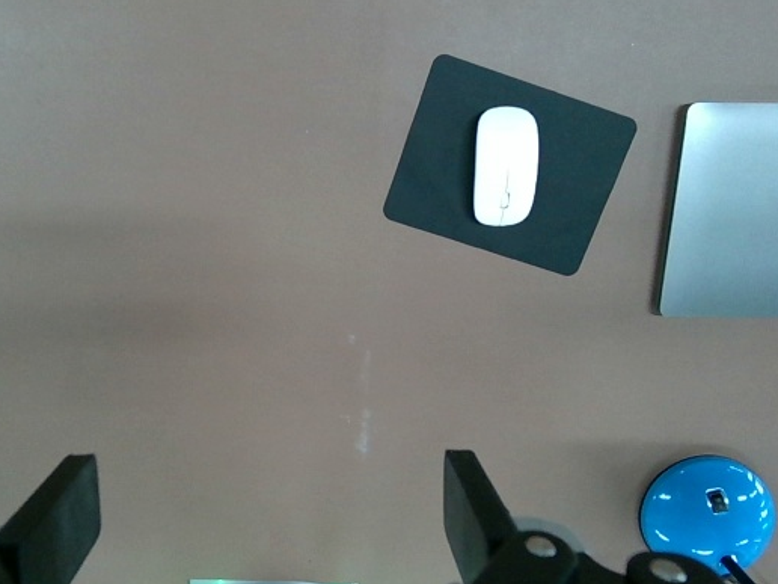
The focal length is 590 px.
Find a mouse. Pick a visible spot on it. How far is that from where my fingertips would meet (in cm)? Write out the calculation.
Where the fingertips would meet: pixel (274, 463), depth ~ 16.4 cm
Mouse: pixel (508, 141), depth ~ 54.0 cm
Forward = object depth - fingertip depth = 54.0 - 16.4 = 37.6 cm
Right of the fingertips ~ 19.4 cm
Down from the fingertips ~ -15.6 cm
Straight-line distance = sqrt(forward**2 + right**2 + down**2) = sqrt(37.6**2 + 19.4**2 + (-15.6)**2) = 45.1 cm
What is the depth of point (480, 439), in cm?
62.5
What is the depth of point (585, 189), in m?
0.569
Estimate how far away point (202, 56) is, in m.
0.544
